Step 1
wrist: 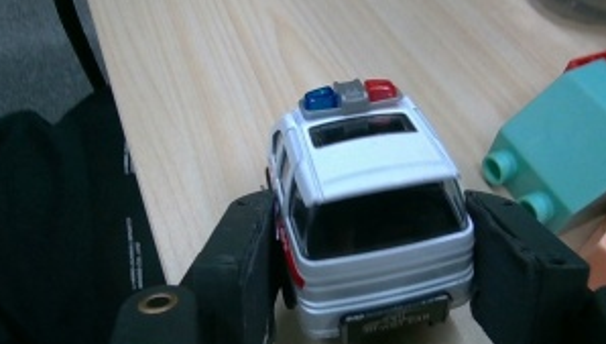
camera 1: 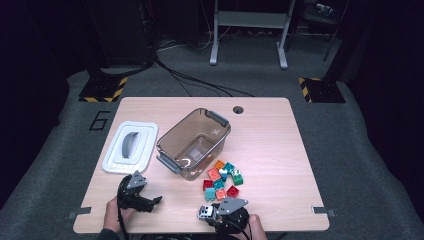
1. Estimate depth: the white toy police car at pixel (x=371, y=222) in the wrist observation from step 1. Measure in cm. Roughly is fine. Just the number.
8
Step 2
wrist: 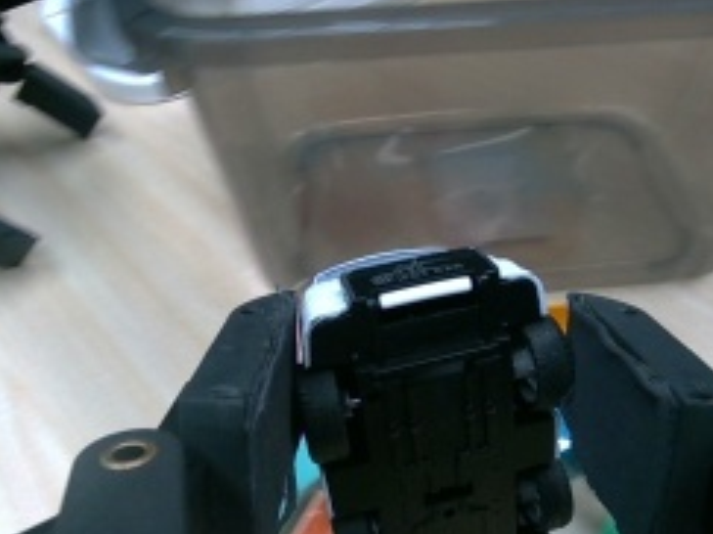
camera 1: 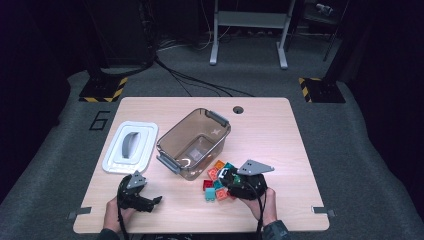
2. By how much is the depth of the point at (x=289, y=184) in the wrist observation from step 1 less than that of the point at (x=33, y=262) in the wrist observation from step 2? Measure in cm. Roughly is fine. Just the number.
21
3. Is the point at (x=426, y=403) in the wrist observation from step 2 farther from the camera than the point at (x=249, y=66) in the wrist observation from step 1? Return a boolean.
false
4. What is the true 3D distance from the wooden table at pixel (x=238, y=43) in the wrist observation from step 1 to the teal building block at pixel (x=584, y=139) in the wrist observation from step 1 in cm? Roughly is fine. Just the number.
12
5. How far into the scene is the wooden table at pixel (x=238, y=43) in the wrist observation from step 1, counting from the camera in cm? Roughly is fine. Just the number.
17
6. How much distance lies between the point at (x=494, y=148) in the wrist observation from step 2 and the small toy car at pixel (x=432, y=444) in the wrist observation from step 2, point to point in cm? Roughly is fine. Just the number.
12
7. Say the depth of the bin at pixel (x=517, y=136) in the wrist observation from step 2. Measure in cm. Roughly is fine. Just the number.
19
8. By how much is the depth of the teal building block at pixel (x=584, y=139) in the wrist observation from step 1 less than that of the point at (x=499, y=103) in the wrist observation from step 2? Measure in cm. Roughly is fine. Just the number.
7
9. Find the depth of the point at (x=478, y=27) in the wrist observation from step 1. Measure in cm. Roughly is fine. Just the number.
18
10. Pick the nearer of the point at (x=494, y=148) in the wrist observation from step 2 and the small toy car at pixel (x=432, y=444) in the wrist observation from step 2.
small toy car at pixel (x=432, y=444) in the wrist observation from step 2
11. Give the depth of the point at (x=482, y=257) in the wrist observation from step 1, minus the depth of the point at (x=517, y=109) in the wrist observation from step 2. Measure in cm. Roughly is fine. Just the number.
-10
